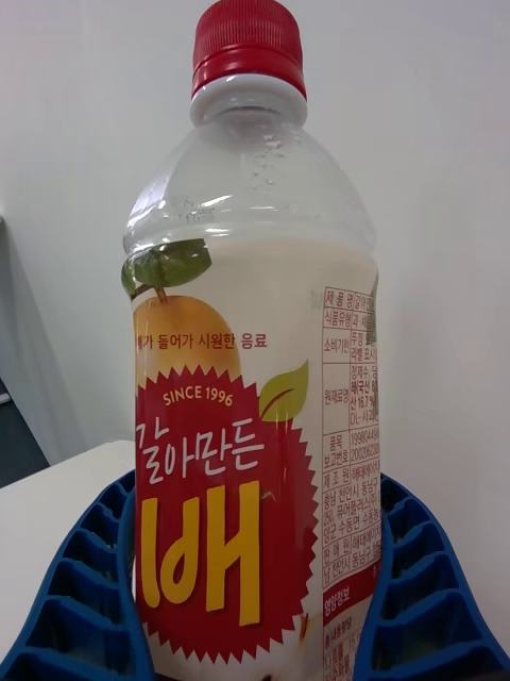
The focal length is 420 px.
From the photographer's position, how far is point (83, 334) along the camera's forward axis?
776 millimetres

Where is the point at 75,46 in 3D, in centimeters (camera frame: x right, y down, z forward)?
(-21.3, -36.3, 50.4)

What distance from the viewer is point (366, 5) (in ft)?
0.76

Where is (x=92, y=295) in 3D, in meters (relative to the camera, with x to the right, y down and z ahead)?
(-0.259, -0.079, 0.686)

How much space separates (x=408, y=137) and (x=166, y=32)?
0.871 feet

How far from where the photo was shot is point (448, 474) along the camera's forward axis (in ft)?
0.91

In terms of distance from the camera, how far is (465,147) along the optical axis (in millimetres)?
214

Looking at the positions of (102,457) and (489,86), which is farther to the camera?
(102,457)

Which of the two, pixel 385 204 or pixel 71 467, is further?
pixel 71 467

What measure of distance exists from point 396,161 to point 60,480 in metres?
0.61

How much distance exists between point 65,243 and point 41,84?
238 mm

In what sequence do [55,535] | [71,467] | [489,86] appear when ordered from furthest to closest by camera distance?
[71,467] → [55,535] → [489,86]

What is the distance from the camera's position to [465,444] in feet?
0.86

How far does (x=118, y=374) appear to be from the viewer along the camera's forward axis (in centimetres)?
69.2

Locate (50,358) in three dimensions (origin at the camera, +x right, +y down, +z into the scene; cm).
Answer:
(-49.5, 3.6, 102.9)

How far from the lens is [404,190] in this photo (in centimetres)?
24.5

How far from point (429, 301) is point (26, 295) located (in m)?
1.05

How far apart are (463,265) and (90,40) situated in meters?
0.49

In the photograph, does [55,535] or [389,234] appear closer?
[389,234]

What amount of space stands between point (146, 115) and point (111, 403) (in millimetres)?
504

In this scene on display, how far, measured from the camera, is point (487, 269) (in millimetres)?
223

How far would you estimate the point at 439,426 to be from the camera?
10.73 inches

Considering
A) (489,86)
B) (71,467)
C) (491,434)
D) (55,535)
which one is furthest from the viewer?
(71,467)
